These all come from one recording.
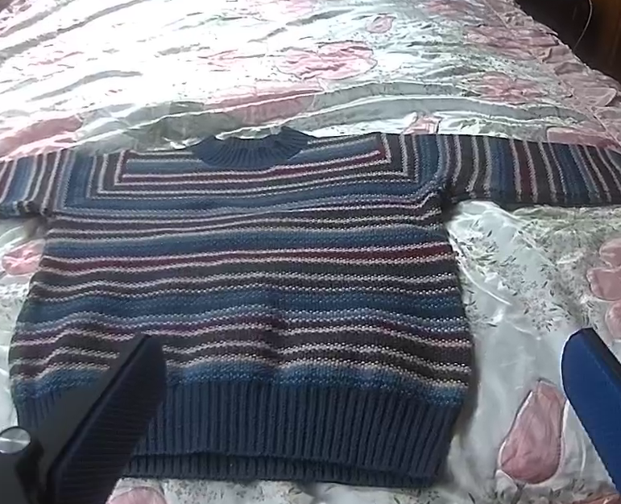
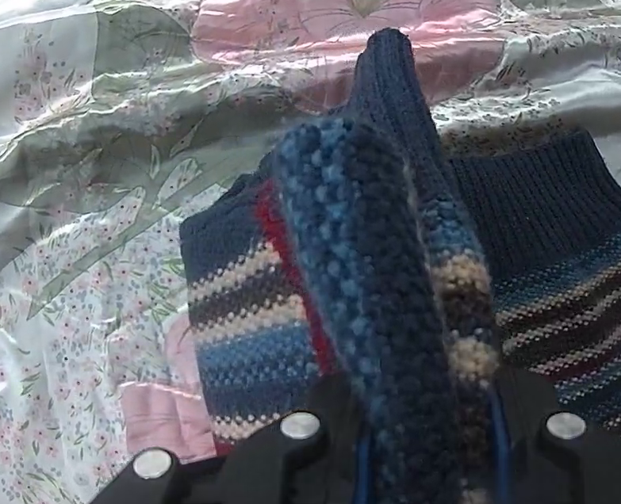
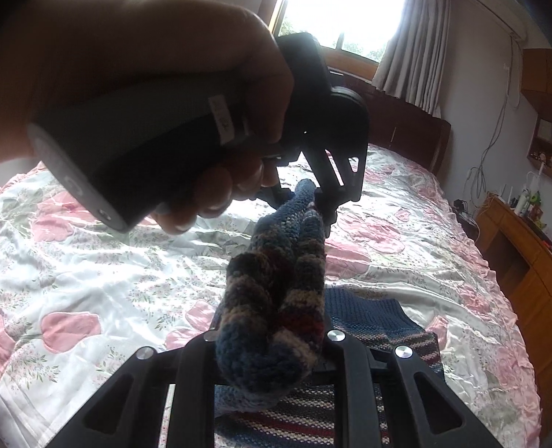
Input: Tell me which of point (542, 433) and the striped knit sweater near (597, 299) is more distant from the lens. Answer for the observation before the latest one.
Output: striped knit sweater near (597, 299)
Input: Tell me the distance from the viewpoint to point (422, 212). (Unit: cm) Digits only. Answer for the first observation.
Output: 61.3
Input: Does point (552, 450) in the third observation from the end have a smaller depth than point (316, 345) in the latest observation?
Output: no
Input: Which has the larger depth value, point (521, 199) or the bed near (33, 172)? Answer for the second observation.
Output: point (521, 199)
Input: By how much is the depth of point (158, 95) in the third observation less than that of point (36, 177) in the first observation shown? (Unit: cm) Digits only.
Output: 66.1
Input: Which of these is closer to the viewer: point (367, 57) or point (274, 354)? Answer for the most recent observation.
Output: point (274, 354)
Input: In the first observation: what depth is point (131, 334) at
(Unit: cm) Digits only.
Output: 50.8
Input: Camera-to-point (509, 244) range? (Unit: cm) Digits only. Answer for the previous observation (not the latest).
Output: 28.1
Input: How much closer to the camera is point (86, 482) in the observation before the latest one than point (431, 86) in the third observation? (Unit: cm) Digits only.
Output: 87.8
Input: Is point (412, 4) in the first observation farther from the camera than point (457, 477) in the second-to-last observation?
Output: yes
